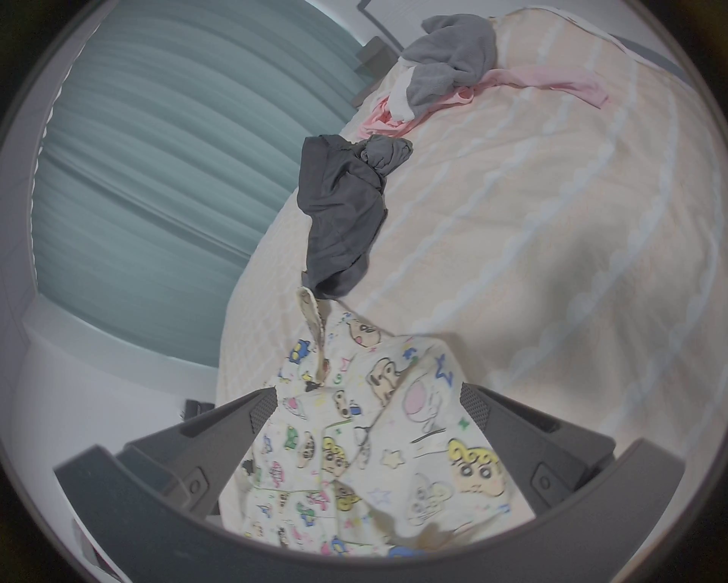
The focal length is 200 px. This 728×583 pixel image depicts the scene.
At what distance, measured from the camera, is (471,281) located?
167 millimetres

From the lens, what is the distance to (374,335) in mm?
210

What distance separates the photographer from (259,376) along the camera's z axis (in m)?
0.434

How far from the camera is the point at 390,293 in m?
0.234

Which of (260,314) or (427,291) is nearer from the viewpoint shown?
(427,291)

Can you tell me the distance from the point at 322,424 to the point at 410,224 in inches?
11.01

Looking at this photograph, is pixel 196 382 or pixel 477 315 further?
pixel 196 382

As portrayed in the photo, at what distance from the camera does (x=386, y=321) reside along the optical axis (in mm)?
223

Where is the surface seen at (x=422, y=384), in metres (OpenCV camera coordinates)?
(0.048, 0.076, 0.147)

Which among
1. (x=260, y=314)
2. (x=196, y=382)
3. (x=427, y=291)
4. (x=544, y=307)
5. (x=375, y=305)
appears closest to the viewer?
(x=544, y=307)

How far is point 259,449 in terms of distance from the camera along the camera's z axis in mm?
329

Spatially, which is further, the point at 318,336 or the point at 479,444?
the point at 318,336

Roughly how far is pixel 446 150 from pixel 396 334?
0.284 m

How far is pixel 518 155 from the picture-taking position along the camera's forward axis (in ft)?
0.522

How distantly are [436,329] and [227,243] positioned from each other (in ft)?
5.255

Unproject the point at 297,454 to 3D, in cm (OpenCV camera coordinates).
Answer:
(-9.8, 24.0, 23.1)

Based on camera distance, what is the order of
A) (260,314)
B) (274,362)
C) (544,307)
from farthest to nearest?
(260,314), (274,362), (544,307)

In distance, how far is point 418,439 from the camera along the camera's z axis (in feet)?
0.450

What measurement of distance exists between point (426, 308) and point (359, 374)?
0.312ft

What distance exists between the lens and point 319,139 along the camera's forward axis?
390mm

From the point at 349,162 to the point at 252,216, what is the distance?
1.246 m

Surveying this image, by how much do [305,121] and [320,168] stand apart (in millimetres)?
1054

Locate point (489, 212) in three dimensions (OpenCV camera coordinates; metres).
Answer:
(0.128, -0.081, 0.172)
